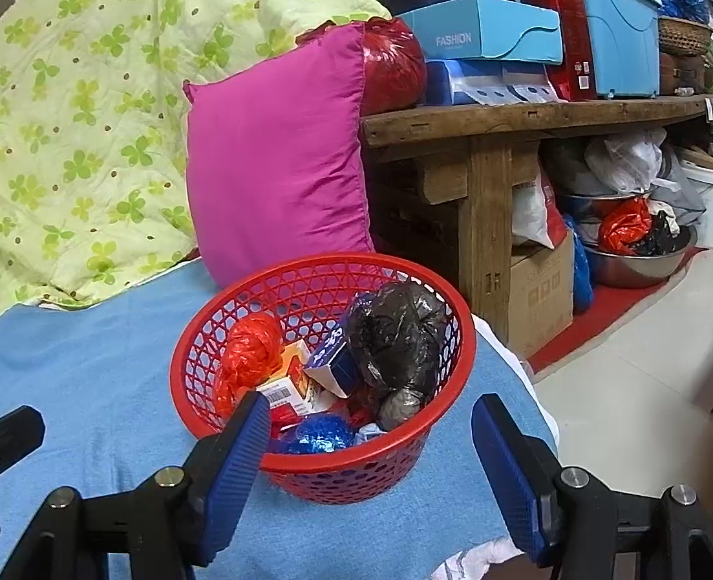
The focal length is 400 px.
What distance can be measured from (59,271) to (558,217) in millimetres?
1284

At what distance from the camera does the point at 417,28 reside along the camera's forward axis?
0.604m

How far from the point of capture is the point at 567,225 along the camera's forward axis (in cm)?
91.4

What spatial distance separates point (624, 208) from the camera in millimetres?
1012

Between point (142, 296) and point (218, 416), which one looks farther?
point (142, 296)

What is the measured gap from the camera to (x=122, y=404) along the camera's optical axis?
45.0cm

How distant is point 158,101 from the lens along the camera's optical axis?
0.946m

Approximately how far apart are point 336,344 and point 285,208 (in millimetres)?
214

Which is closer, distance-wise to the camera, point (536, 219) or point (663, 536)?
point (663, 536)

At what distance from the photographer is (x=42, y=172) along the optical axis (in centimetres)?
86.5

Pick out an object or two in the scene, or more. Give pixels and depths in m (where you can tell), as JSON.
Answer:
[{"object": "red bag", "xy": [247, 347], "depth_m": 0.324}, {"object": "magenta pillow", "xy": [276, 158], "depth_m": 0.458}, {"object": "wooden bench", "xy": [542, 121], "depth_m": 0.595}, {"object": "metal bowl", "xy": [631, 263], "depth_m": 1.050}, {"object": "red mesh basket", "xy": [238, 311]}, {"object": "small box", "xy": [290, 385], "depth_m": 0.324}]

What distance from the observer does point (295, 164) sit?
0.449m

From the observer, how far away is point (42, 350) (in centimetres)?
62.9

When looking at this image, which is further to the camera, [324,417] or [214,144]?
[214,144]

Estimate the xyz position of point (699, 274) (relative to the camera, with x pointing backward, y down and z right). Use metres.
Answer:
(-1.110, -0.062, 1.325)

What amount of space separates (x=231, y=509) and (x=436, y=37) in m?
0.713

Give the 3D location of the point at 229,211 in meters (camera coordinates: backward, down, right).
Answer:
(-0.533, -0.109, -0.179)

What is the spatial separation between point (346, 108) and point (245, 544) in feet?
1.477
